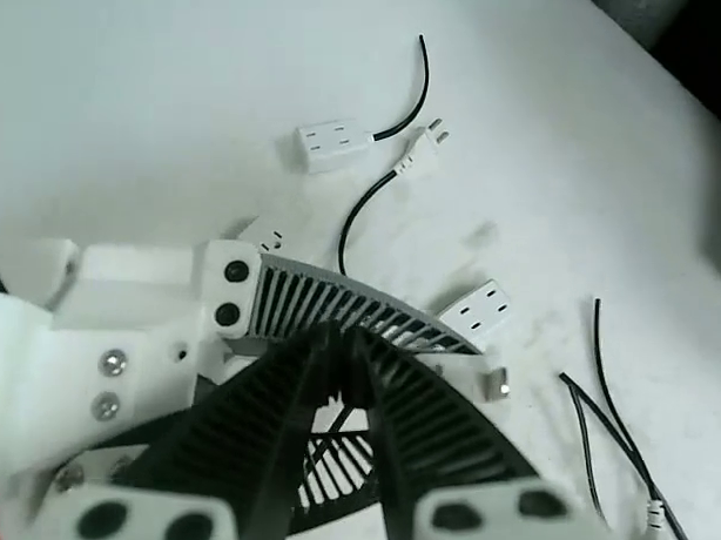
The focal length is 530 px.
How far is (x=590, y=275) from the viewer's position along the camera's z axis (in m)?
0.383

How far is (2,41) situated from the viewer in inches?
17.20

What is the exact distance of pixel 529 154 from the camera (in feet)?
1.385

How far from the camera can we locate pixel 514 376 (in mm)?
351

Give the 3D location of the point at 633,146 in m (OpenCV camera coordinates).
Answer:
(0.219, -0.099, 0.431)

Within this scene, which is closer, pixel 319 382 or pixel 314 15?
pixel 319 382

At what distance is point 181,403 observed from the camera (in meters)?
0.126

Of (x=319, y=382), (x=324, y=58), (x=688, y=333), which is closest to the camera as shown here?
(x=319, y=382)

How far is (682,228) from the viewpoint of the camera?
403 millimetres

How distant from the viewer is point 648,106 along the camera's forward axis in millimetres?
449

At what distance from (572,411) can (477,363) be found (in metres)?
0.224

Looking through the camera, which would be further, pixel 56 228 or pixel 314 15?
pixel 314 15

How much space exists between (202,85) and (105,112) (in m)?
0.078

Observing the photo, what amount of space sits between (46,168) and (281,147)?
0.172m

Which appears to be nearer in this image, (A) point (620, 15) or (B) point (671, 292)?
(B) point (671, 292)

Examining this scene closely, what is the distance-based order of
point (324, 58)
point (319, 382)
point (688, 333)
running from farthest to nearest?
1. point (324, 58)
2. point (688, 333)
3. point (319, 382)

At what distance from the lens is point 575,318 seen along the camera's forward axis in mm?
369

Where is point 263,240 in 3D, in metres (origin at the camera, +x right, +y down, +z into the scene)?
(-0.068, -0.021, 0.370)

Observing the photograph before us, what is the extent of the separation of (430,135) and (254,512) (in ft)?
1.209

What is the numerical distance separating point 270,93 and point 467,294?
0.227 metres

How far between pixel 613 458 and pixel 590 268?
0.422 feet

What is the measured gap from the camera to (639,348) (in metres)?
0.364

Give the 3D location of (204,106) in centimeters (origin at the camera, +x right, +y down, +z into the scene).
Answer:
(-12.4, -13.0, 42.3)
